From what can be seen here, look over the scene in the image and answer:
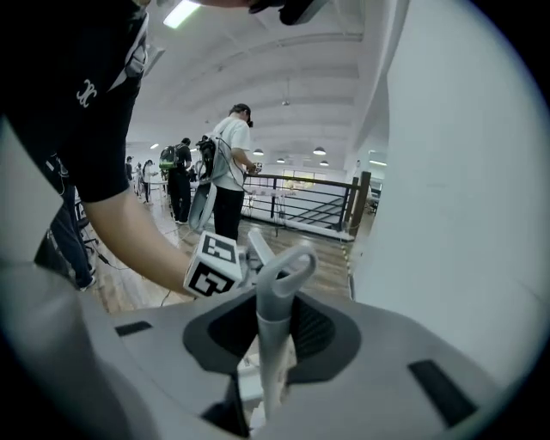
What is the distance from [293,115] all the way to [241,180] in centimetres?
379.1

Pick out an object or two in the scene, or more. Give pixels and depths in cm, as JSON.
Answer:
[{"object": "railing", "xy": [301, 192], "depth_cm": 248.1}]

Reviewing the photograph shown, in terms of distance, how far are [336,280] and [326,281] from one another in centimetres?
12.2

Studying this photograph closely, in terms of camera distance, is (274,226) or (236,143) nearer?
(236,143)

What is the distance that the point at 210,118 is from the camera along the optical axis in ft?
11.523

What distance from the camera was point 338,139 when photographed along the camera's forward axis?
3.799 m

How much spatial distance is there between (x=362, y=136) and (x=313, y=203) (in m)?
1.853

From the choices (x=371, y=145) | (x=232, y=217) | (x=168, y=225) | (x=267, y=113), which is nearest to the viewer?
(x=232, y=217)

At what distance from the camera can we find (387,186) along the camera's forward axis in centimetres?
80.8

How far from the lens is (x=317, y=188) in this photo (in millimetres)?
2399

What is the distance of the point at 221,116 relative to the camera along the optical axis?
3.468m

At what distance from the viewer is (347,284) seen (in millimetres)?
1186

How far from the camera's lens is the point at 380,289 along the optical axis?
0.587 m

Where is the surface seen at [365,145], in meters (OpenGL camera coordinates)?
(2.651, 2.237, -3.112)

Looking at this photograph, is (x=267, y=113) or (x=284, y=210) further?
(x=267, y=113)

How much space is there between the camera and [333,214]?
228.6 cm

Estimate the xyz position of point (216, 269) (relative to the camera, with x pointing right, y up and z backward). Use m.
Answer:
(-0.070, -0.058, -0.140)

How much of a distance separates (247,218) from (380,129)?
423.3cm
